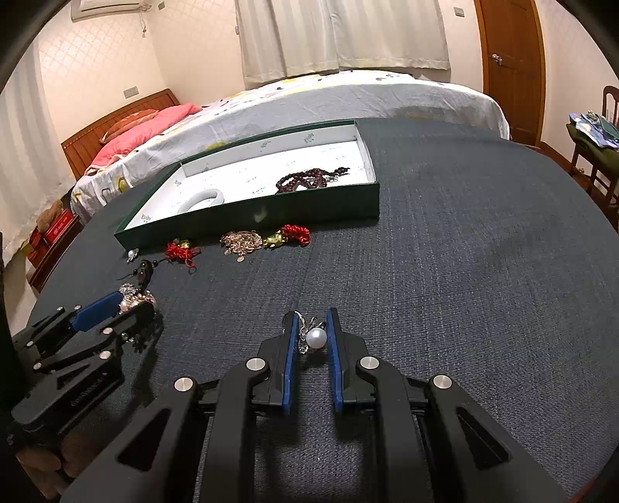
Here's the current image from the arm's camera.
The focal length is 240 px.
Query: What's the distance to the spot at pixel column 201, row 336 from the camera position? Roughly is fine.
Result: 15cm
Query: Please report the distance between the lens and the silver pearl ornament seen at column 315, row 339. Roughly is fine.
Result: 12cm
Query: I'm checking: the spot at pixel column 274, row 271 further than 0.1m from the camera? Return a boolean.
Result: true
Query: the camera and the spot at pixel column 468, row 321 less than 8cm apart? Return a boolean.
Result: false
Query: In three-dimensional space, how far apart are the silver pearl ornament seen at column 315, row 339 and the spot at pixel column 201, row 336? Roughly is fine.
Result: 9cm
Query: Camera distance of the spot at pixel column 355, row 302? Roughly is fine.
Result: 15cm
